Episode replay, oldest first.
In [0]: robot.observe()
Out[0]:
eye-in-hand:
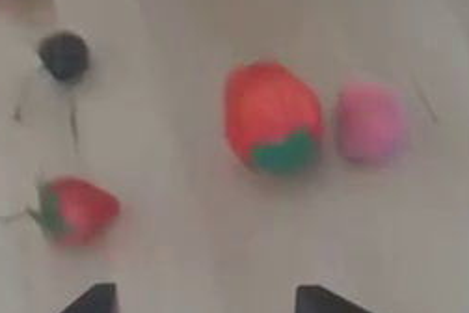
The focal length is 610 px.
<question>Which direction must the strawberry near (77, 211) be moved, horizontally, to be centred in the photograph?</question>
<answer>right</answer>
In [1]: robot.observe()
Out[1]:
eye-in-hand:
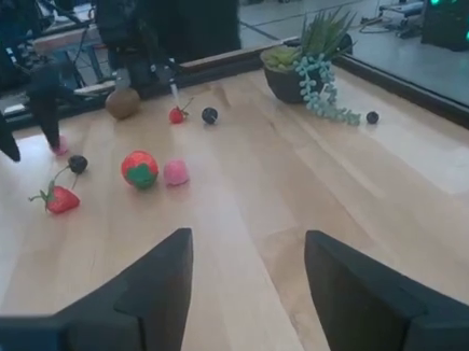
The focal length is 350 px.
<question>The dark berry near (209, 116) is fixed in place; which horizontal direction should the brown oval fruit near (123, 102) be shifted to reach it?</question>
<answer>right</answer>
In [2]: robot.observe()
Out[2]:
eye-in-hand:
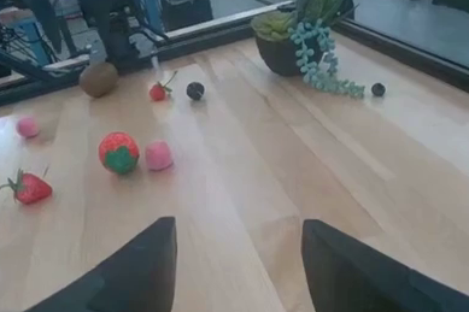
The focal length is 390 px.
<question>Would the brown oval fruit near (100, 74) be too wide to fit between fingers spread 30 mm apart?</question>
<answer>yes</answer>
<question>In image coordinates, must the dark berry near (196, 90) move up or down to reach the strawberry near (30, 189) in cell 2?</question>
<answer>down</answer>
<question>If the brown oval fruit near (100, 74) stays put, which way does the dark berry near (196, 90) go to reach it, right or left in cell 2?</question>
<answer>left</answer>
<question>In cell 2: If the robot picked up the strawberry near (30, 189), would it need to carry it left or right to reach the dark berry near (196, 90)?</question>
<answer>right</answer>
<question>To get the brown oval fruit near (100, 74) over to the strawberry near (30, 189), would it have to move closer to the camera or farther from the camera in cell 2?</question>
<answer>closer</answer>
